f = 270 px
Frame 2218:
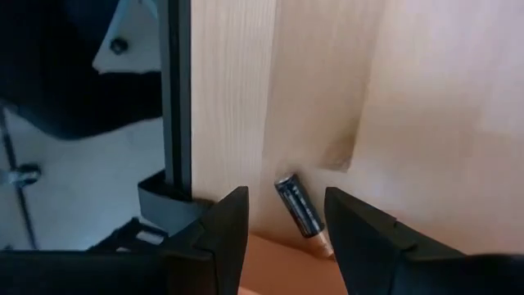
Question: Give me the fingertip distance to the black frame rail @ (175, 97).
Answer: The gap is 3.3 inches.

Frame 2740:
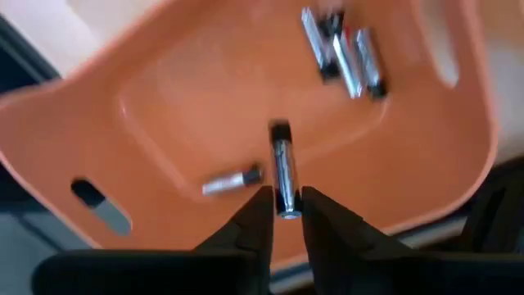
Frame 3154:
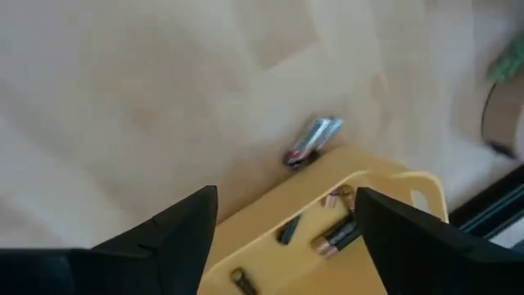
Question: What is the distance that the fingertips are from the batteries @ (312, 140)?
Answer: My estimate: 4.3 inches.

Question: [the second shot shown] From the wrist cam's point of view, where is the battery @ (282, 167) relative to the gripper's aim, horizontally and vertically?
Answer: 0.1 inches left and 0.4 inches up, roughly.

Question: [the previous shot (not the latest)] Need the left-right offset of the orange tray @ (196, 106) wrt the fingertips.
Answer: Roughly 2.3 inches left for the orange tray @ (196, 106).

